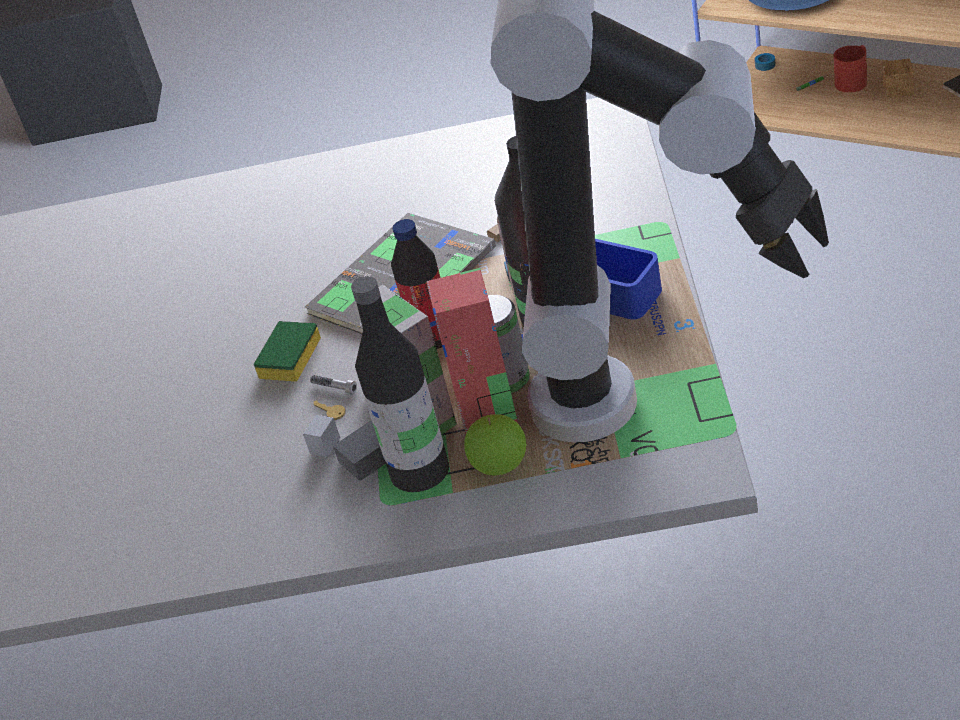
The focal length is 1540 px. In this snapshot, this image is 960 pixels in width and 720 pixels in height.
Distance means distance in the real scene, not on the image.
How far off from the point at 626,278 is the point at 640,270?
0.032m

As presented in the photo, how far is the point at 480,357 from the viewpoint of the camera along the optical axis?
6.071ft

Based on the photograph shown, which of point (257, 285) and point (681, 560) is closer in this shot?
point (257, 285)

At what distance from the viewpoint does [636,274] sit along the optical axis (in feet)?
6.941

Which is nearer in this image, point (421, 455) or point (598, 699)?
point (421, 455)

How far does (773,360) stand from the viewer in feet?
9.482

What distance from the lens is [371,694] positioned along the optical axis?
248.0cm

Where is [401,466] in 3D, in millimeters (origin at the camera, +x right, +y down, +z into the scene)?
(-96, 130, 1873)

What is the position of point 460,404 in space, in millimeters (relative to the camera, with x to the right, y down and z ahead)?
(-24, 55, 1893)

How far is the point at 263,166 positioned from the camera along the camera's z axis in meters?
2.529

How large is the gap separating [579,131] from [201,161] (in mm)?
2300

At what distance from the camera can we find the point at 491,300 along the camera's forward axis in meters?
1.958

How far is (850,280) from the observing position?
3.020 m

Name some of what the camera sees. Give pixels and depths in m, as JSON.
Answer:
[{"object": "sponge", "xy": [287, 351], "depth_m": 2.109}, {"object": "block", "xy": [321, 435], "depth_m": 1.955}]

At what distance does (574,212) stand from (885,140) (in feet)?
5.933

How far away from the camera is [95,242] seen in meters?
2.452

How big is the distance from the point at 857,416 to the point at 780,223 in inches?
43.88

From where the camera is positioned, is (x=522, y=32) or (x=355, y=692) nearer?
(x=522, y=32)
